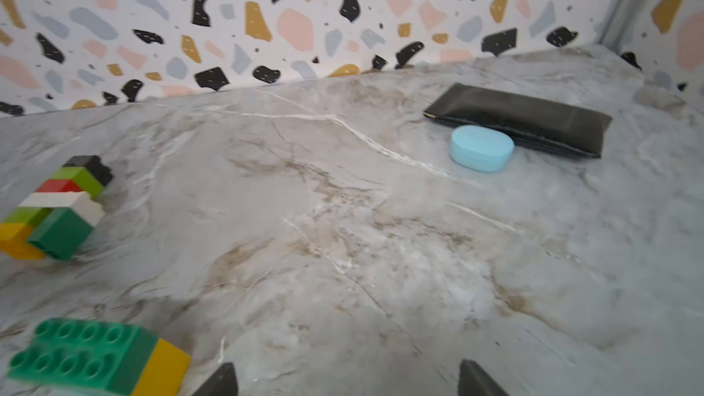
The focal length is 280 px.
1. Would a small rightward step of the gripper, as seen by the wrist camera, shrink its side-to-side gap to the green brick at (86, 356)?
No
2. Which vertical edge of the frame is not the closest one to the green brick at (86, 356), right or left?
Right
